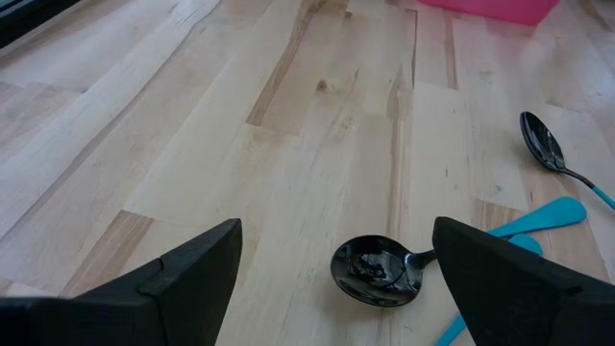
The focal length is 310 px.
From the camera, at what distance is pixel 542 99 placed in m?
0.306

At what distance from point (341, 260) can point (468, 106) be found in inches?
8.48

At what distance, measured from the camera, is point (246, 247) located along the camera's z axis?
0.184 metres

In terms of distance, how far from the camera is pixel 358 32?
346mm

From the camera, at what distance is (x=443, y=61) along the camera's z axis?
1.078 ft

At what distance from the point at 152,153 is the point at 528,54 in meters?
0.411

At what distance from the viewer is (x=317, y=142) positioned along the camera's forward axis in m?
0.239

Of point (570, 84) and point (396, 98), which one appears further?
point (570, 84)

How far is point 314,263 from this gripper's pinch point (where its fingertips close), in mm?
79

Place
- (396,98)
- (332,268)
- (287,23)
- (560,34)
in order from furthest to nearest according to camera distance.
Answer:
1. (560,34)
2. (287,23)
3. (396,98)
4. (332,268)

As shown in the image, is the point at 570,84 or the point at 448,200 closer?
the point at 448,200

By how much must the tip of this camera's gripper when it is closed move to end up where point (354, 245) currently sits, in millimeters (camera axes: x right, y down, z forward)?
(13, 17, 54)

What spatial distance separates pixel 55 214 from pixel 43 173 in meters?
0.036

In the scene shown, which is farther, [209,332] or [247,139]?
[247,139]

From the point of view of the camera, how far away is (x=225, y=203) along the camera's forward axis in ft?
0.655

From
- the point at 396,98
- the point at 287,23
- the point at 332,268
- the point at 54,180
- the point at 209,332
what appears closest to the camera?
the point at 209,332

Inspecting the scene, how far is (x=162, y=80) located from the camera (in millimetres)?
265

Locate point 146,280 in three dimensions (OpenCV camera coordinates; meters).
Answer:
(-0.034, 0.022, 0.064)

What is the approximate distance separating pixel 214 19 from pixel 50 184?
0.752 feet

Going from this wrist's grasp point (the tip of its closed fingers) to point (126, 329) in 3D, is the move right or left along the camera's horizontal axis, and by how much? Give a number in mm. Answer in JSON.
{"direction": "left", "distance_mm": 40}

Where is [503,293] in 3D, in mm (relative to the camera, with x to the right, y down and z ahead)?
(46, 28, 73)

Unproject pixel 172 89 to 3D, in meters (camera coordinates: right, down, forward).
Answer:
(-0.115, -0.072, 0.258)

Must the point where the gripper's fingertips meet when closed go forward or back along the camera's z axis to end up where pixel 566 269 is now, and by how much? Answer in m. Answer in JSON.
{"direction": "back", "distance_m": 0.041}

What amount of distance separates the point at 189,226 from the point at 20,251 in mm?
89

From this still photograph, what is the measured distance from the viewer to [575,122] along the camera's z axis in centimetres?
28.8

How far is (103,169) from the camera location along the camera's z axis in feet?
0.673

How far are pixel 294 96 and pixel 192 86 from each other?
0.285 ft
